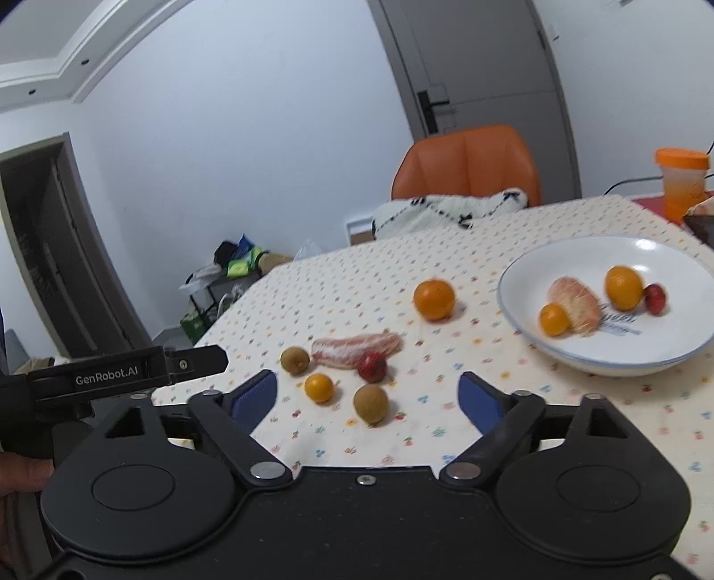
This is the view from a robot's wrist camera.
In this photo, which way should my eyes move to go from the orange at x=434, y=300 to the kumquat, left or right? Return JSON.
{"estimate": "left"}
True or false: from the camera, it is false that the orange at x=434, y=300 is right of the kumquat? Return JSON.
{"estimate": "false"}
